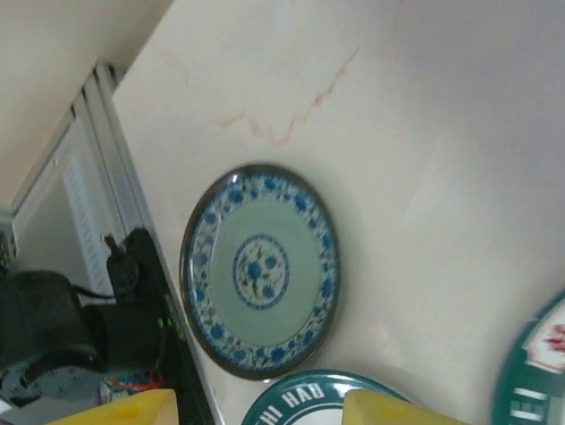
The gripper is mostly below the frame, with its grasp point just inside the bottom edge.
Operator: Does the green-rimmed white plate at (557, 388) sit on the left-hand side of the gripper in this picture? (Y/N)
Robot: N
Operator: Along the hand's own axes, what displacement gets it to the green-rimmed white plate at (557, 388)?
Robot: right: 131 mm, down: 69 mm, forward: 79 mm
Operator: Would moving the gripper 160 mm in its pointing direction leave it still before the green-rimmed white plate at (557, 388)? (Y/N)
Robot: N
